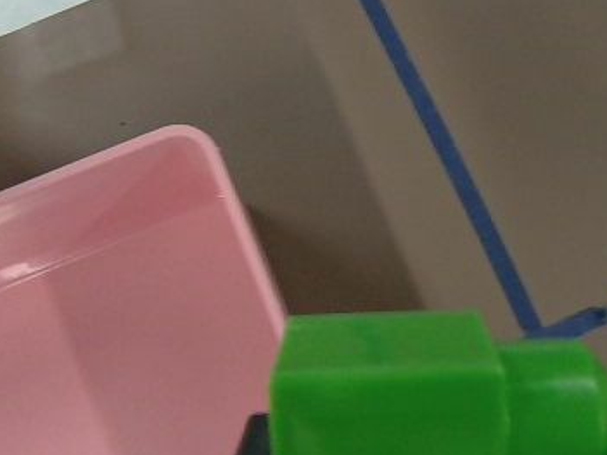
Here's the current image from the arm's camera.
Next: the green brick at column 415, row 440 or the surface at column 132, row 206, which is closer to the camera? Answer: the green brick at column 415, row 440
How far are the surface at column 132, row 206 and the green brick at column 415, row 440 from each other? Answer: roughly 23.5 centimetres
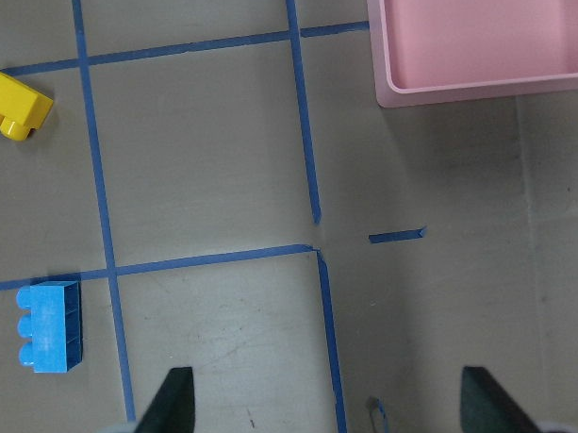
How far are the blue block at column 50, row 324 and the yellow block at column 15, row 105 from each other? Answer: roughly 23.9 centimetres
